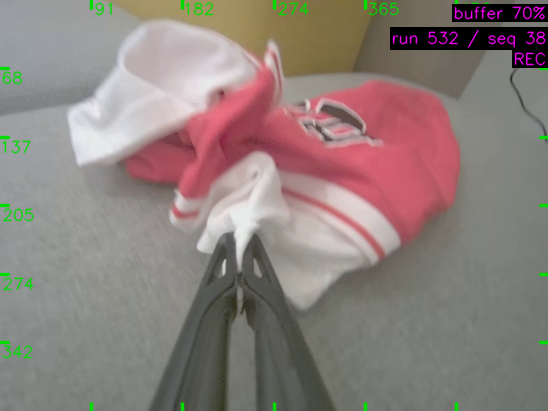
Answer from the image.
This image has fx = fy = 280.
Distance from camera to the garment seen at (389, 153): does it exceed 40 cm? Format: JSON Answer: {"value": false}
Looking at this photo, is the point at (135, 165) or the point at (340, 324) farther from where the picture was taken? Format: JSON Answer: {"value": "point at (135, 165)"}
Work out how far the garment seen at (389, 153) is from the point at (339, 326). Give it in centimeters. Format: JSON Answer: {"value_cm": 11.1}
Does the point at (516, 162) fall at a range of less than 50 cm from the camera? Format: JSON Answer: {"value": true}
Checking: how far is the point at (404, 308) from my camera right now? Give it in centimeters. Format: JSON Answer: {"value_cm": 15.9}
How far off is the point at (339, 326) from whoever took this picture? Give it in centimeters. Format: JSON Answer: {"value_cm": 14.1}
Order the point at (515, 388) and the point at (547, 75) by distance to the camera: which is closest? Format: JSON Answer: {"value": "point at (515, 388)"}
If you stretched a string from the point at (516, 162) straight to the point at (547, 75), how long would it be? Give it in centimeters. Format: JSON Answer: {"value_cm": 53.9}
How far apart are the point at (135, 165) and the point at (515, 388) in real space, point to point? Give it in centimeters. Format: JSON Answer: {"value_cm": 23.8}
